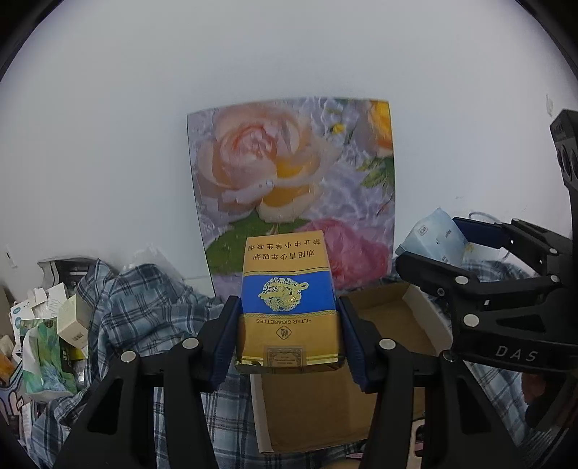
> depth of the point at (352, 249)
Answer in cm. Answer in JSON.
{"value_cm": 33.0}
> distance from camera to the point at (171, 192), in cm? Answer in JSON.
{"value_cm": 31.7}
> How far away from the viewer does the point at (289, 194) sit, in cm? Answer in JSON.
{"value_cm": 29.9}
